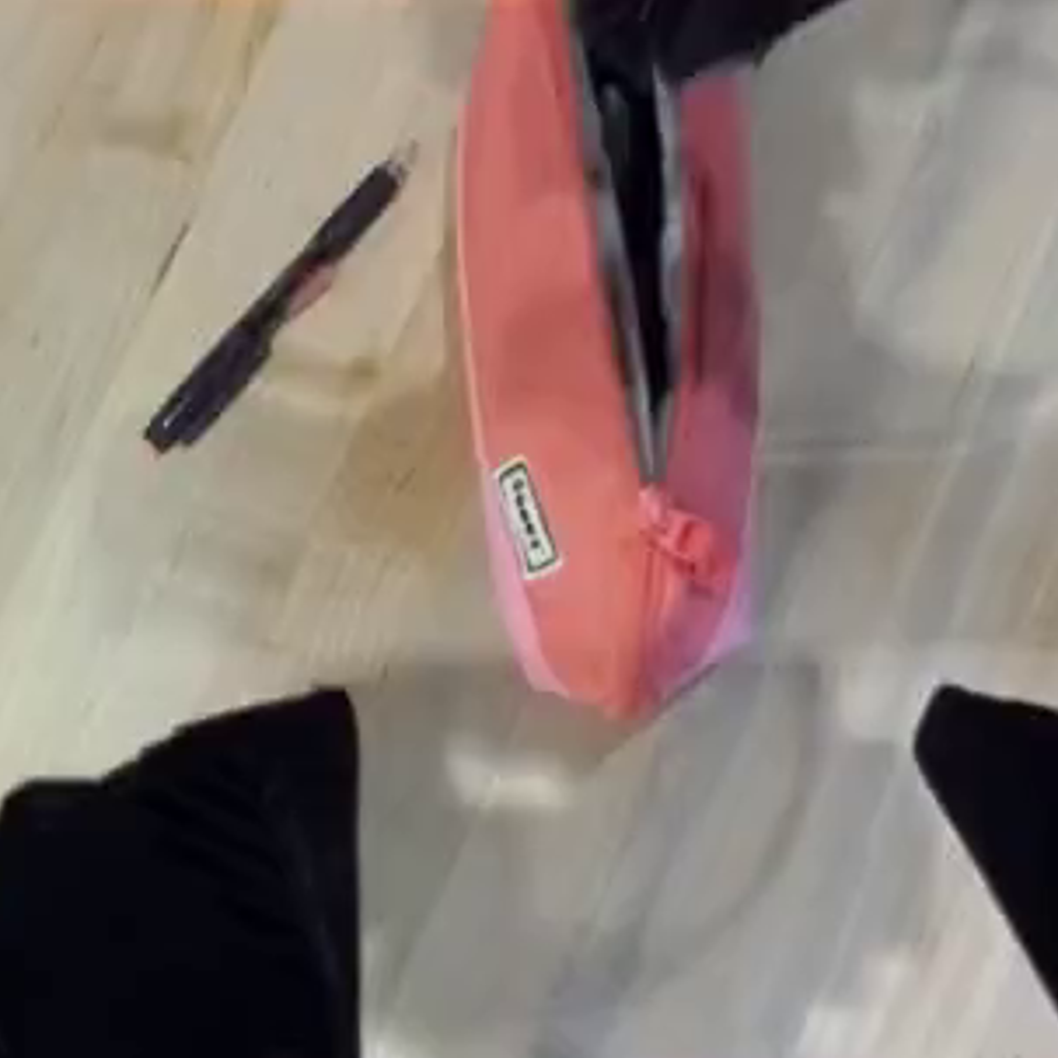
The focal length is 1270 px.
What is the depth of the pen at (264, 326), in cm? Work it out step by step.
True span ≈ 13.7 cm
Edge pixels: (156, 449), (409, 165)
Apparent span = √((409 - 156)² + (449 - 165)²) = 380 px
Distance = focal length · true span / apparent span = 1270 · 13.7 / 380 = 45.8 cm
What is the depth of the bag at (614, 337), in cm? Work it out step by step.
True span ≈ 8.6 cm
Edge pixels: (463, 316), (756, 358)
Apparent span = √((756 - 463)² + (358 - 316)²) = 296 px
Distance = focal length · true span / apparent span = 1270 · 8.6 / 296 = 36.9 cm
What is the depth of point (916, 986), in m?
0.403
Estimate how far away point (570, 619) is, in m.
0.380
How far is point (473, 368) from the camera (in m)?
0.387
